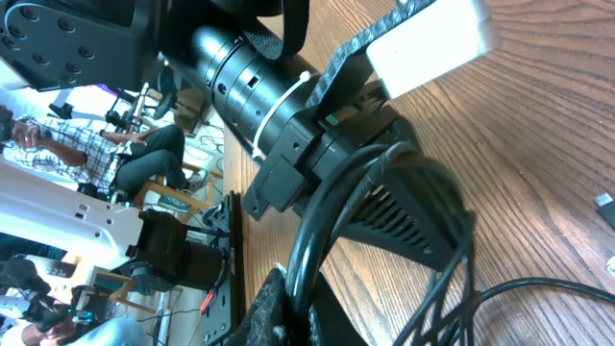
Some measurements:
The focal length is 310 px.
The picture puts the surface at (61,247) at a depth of 334 mm.
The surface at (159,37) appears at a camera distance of 162 mm.
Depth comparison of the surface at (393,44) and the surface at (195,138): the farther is the surface at (195,138).
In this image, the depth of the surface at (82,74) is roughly 157 mm.
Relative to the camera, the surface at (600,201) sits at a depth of 202 mm.
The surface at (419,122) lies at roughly 341 mm from the camera.
